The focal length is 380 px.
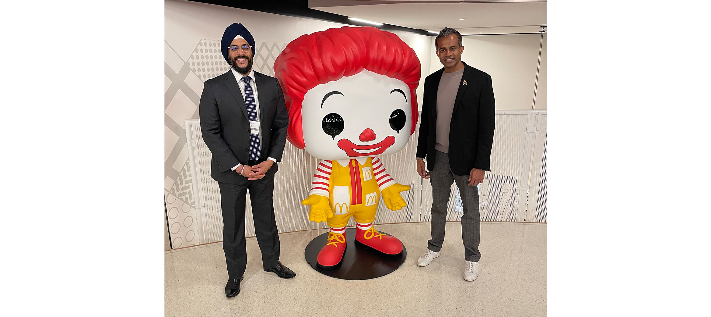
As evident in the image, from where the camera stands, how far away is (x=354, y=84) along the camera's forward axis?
243 centimetres

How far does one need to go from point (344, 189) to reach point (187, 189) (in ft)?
4.37

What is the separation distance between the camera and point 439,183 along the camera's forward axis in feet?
9.02

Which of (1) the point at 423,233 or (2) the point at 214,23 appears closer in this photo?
(2) the point at 214,23

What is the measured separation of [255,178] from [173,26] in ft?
4.22

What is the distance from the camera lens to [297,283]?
103 inches

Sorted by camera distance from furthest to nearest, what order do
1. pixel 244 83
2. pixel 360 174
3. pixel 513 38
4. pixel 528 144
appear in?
pixel 513 38 → pixel 528 144 → pixel 360 174 → pixel 244 83

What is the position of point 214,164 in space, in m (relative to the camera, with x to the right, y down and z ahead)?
(-0.87, 0.04, 2.36)

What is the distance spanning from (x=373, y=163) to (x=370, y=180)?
5.5 inches

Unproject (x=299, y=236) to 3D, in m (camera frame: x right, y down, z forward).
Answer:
(-0.50, 0.70, 3.38)

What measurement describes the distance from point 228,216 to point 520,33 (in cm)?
347

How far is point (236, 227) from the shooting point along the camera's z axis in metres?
2.41

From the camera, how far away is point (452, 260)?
2.94m

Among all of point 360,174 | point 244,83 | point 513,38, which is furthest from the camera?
point 513,38

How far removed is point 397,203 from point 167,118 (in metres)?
1.82

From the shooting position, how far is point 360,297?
8.03 feet

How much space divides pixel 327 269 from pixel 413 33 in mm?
2507

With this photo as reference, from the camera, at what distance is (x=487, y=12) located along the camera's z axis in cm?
306

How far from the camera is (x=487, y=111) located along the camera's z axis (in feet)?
7.84

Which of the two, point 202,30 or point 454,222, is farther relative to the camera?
point 454,222

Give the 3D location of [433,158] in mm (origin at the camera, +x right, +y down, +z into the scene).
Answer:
(547, 3, 2680)

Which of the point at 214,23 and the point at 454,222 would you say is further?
the point at 454,222

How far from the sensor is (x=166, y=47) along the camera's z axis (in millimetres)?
2684
